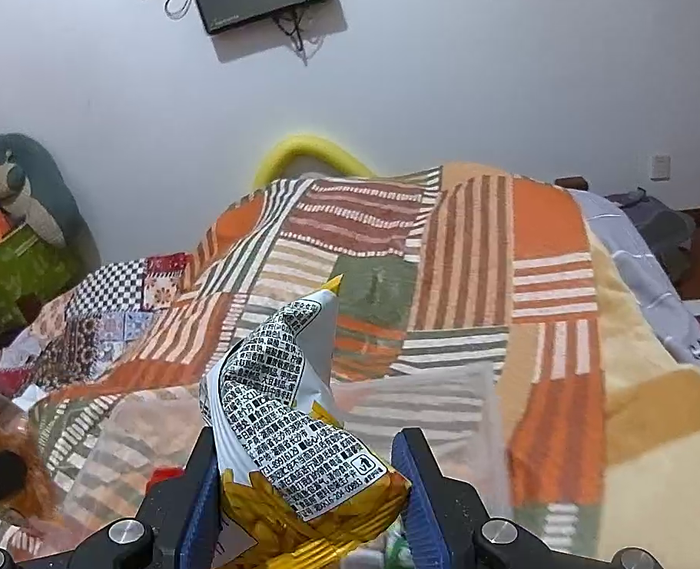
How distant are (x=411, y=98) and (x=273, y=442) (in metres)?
1.447

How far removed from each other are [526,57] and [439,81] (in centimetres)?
29.7

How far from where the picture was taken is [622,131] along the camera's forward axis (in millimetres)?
1375

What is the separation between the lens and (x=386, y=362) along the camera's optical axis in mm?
519

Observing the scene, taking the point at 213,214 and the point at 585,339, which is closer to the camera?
the point at 585,339

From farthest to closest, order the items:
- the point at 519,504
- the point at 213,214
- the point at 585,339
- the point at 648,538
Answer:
the point at 213,214 → the point at 585,339 → the point at 519,504 → the point at 648,538

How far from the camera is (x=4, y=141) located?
4.648ft

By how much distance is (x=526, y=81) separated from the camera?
1.334 m

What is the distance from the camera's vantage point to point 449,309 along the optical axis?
21.92 inches

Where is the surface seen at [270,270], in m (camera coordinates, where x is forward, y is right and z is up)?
(0.595, -0.100, 0.018)

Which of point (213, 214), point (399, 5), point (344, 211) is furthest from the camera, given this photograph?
point (213, 214)

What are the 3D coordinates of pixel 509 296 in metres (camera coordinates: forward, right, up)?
(0.533, 0.186, -0.011)

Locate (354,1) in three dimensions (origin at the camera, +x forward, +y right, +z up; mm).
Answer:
(1245, 31, 851)

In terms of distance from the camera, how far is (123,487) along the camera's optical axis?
310 millimetres

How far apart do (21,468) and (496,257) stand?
543 millimetres

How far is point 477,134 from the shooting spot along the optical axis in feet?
4.733

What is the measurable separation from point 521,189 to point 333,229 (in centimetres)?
27.5

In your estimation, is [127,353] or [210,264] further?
[210,264]

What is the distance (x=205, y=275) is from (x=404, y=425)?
18.52 inches

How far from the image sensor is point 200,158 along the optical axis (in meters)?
1.525

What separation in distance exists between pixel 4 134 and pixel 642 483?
82.36 inches

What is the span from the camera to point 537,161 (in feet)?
4.818
